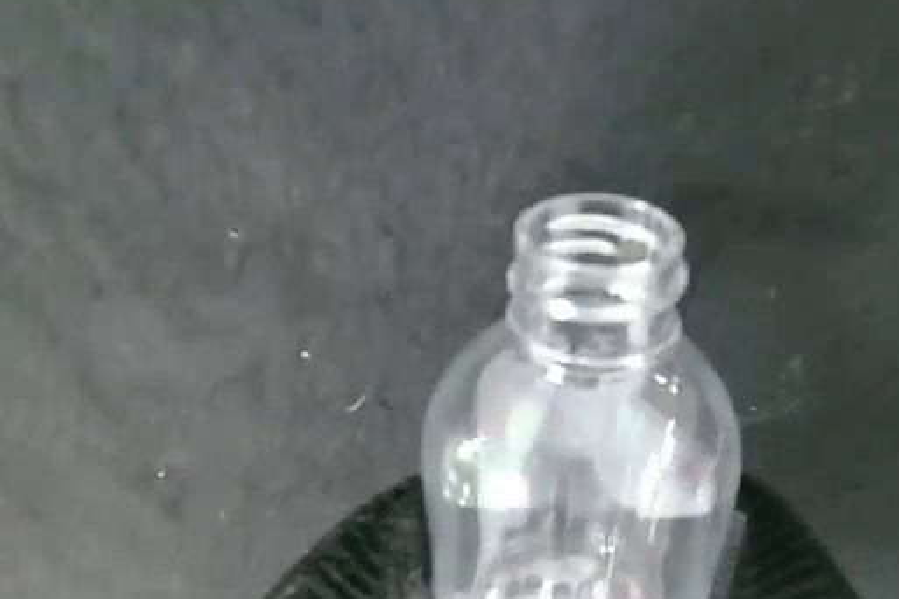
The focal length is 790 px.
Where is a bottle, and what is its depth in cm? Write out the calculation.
Position in the image: (582, 436)
Edges: (426, 512), (731, 512)
Span in the image = 731 − 426 = 305 px
True span ≈ 4.6 cm
Depth = focal length × true span ÷ span in the image = 790 × 4.6 ÷ 305 = 11.9 cm
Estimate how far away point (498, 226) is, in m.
0.11
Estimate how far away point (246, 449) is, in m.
0.14
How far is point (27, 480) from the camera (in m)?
0.16
